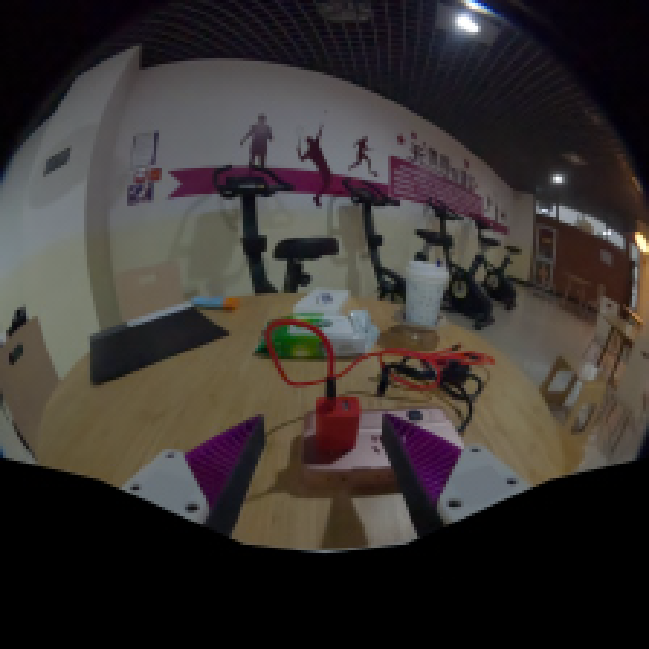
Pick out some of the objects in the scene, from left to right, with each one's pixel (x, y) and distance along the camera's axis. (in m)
black folder: [117, 352]; 0.382 m
wooden chair: [143, 291]; 1.078 m
white box: [323, 299]; 0.649 m
red charger: [337, 418]; 0.200 m
green wipes package: [352, 334]; 0.433 m
white plastic cup: [427, 282]; 0.437 m
red cable: [438, 360]; 0.386 m

